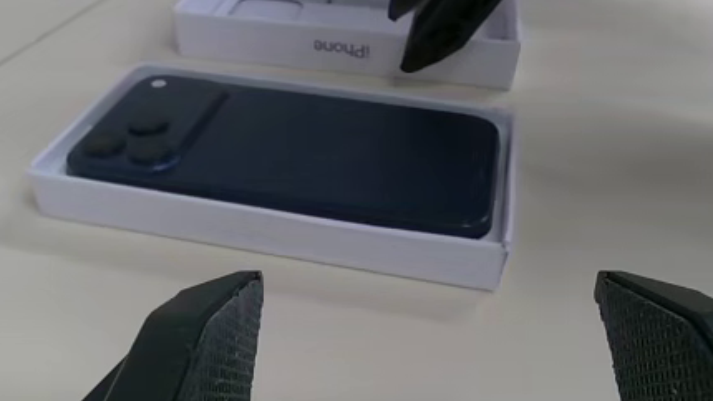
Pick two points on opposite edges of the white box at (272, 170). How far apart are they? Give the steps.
Real size ≈ 17.4 cm
Opposite edges: (54, 142), (511, 202)
Size in the image = √((511 − 54)² + (202 − 142)²) = 461 px
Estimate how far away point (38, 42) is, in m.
0.36
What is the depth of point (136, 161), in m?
0.23
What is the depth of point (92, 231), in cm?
24.2
